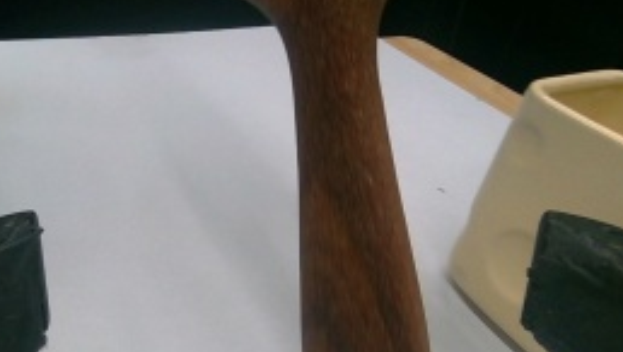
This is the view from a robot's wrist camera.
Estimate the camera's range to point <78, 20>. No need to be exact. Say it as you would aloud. sixty-four centimetres
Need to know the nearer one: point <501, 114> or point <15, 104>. point <15, 104>
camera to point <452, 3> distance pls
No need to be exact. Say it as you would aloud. one hundred forty-two centimetres
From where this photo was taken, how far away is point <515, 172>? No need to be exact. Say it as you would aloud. twenty-three centimetres
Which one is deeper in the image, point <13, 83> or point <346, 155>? point <13, 83>
